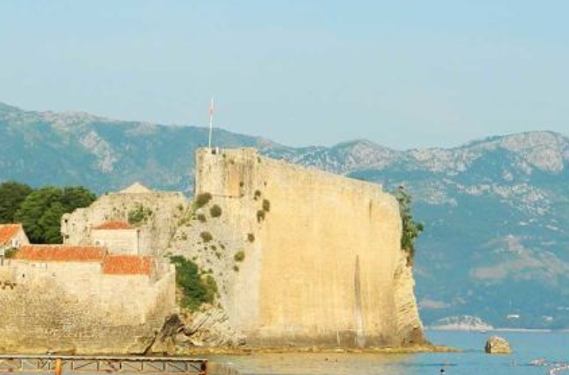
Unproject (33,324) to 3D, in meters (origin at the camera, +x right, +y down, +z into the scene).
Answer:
(-12.17, 6.61, 71.84)

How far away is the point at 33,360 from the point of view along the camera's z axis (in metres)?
68.6

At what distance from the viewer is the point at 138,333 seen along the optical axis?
2912 inches

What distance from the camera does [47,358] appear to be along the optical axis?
57594 millimetres

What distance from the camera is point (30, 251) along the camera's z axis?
237ft

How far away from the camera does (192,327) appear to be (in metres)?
78.2

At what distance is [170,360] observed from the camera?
59278 millimetres

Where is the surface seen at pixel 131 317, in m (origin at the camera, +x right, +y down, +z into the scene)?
(-7.57, 6.43, 73.59)

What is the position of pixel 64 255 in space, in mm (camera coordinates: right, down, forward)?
(-10734, 3313, 72526)

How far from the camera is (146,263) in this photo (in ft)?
243

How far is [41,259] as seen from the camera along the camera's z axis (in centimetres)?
7205

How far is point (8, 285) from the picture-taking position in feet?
235
